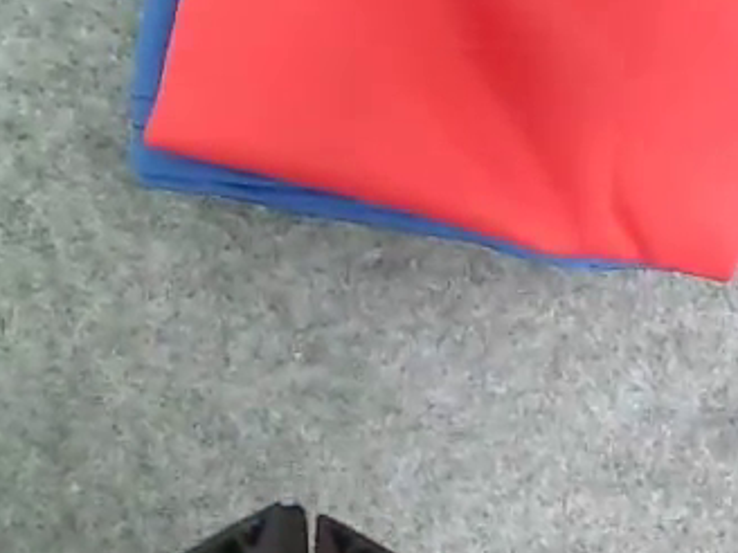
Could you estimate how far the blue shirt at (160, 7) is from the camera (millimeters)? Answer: roughly 232 mm
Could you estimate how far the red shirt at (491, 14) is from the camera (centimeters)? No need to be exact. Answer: roughly 23 cm
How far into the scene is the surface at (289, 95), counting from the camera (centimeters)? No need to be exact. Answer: roughly 23 cm
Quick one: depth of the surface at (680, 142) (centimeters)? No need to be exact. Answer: roughly 23 cm
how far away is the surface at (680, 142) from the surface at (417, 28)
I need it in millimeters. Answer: roughly 64 mm
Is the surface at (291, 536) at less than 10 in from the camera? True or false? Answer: true
